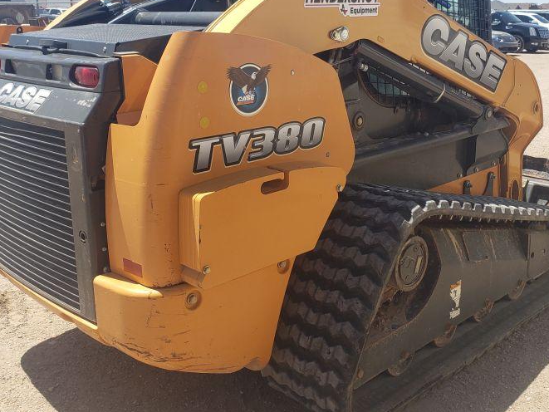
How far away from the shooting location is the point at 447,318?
360 cm

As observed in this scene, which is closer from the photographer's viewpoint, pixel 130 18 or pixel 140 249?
pixel 140 249

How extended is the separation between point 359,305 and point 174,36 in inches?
53.4

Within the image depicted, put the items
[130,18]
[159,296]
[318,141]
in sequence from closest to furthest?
[159,296] → [318,141] → [130,18]

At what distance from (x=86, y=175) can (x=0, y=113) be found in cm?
70

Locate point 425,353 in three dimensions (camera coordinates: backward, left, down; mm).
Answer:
(-3620, -828, 806)

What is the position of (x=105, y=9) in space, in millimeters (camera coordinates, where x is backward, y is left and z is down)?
(-4138, 1068, -1245)

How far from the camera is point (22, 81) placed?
293 cm

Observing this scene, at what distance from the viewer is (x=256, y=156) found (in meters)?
2.68

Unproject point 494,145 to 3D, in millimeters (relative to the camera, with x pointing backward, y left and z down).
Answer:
(-4608, -1561, -427)

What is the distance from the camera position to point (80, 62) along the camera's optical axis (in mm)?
2570

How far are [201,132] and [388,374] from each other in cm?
173

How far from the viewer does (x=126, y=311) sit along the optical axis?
8.25 ft

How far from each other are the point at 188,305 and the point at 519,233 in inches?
99.8

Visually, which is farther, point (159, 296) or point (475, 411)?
point (475, 411)

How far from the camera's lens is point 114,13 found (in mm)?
4145

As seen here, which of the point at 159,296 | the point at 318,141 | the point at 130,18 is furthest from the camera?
the point at 130,18

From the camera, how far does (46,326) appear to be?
421cm

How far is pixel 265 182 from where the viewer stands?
259cm

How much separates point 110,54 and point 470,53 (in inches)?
90.0

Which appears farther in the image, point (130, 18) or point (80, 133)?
point (130, 18)

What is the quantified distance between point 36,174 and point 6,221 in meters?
0.47

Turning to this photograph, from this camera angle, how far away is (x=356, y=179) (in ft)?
11.7
